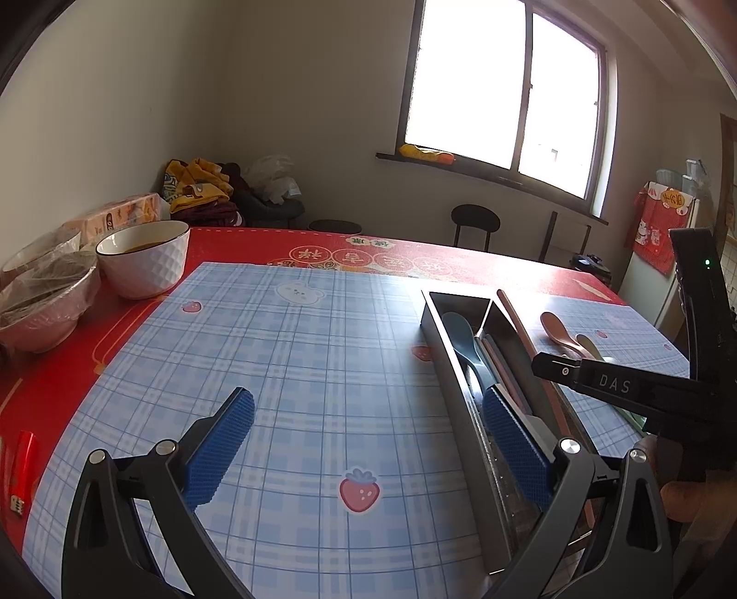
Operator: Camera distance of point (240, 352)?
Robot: 24 cm
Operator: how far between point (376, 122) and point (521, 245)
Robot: 101 cm
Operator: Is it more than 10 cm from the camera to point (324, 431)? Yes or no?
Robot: yes
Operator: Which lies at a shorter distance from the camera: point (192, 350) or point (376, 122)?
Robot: point (192, 350)
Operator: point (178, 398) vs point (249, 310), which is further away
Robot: point (249, 310)
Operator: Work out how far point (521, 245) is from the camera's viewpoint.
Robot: 139 cm
